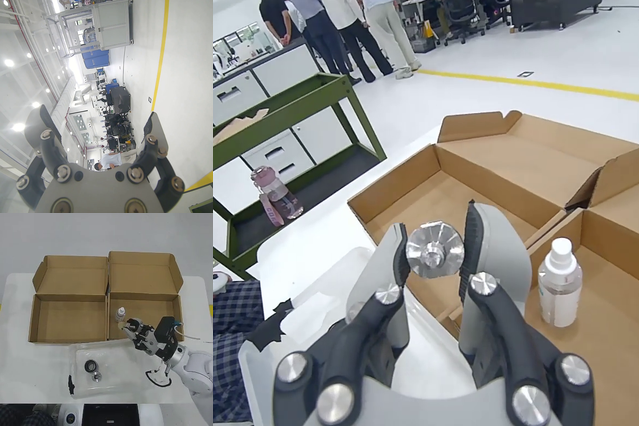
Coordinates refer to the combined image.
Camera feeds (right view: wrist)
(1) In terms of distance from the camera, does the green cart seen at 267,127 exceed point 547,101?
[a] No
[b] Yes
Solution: [a]
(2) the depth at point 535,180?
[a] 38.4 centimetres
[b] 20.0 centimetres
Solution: [a]
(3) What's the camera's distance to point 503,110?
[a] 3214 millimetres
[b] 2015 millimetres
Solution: [b]
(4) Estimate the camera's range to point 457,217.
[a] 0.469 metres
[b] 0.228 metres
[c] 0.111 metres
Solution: [a]
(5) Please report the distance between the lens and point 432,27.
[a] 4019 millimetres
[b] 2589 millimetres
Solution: [a]
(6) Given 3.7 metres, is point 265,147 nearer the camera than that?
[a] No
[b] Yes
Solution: [b]
